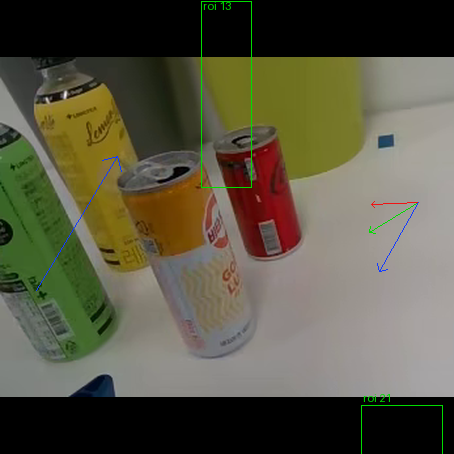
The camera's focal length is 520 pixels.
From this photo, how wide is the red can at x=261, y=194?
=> 2 inches.
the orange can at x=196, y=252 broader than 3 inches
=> No.
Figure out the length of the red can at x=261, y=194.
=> 4 inches.
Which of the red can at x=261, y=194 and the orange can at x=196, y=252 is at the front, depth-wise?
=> The orange can.
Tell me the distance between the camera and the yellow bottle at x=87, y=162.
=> 16 inches.
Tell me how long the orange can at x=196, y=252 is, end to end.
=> 5 inches.
